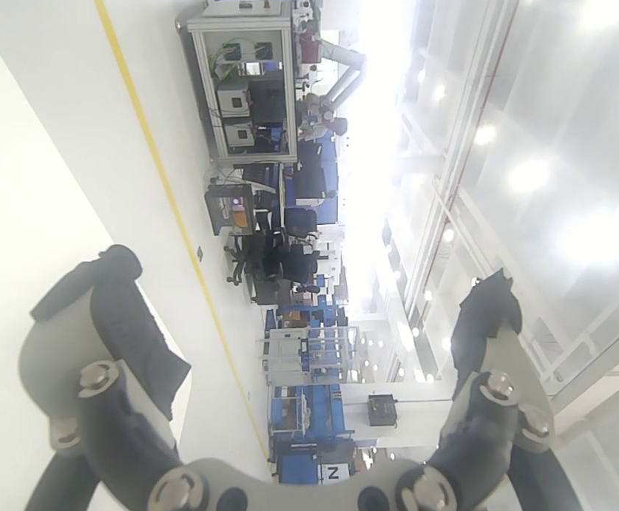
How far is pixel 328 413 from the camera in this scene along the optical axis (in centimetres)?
568.4

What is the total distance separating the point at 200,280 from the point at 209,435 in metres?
1.348

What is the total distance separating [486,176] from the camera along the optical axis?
224.10 inches

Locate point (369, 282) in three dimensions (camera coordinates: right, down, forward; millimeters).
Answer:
(1309, 619, 7132)

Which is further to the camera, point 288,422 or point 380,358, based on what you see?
point 380,358

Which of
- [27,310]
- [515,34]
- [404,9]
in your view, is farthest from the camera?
[404,9]

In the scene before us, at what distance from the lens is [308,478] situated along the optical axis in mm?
5223

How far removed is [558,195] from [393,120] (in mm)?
3303

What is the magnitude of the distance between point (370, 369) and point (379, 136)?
15.336 ft

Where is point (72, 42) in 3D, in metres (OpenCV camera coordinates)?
(-1.021, -0.913, 1.477)

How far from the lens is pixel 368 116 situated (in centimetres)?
640.8

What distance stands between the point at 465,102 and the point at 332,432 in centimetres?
601.3

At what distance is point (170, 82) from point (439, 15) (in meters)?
5.551

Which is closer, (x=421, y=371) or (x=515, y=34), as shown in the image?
(x=515, y=34)

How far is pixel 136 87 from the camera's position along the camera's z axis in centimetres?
193.6

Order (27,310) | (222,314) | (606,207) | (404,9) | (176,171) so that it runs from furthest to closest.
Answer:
1. (404,9)
2. (606,207)
3. (222,314)
4. (176,171)
5. (27,310)

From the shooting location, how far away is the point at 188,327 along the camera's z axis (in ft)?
7.987

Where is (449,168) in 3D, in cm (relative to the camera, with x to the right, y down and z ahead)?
(263.1, -161.9, 626.2)

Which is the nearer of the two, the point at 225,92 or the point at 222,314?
the point at 225,92

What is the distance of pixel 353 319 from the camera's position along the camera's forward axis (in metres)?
6.927

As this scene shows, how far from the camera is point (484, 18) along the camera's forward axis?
500.9 centimetres

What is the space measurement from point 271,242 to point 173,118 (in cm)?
192.4

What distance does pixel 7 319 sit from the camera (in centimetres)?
37.0
